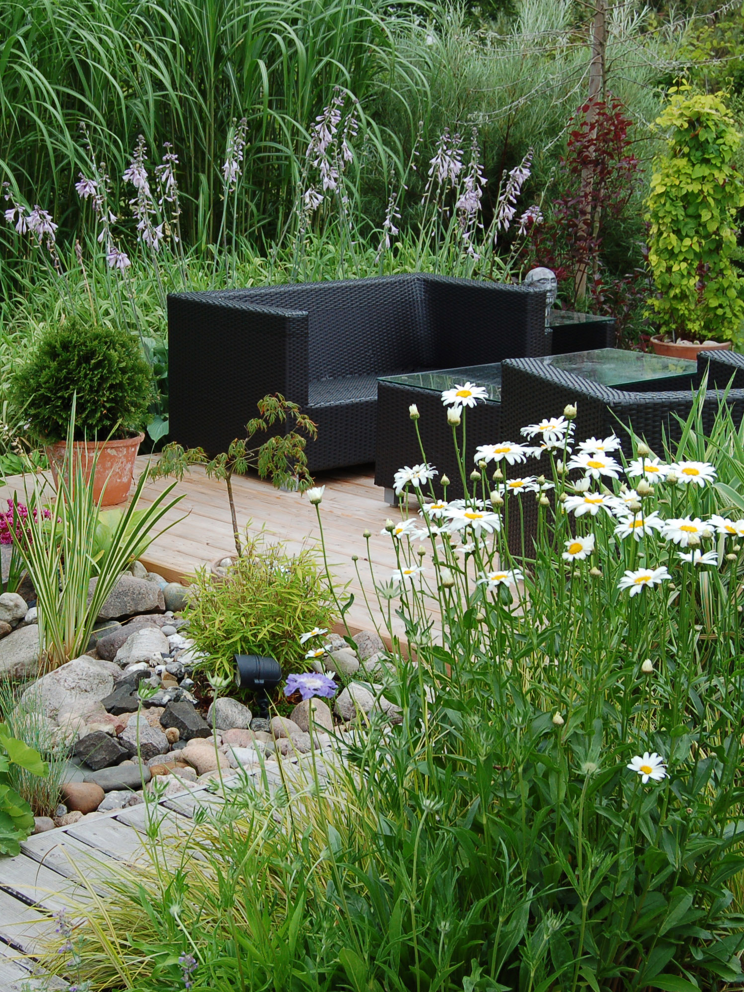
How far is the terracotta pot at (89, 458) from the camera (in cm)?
471.9
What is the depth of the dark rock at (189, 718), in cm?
302.0
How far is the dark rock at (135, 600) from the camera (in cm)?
380.5
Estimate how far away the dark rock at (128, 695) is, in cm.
316.8
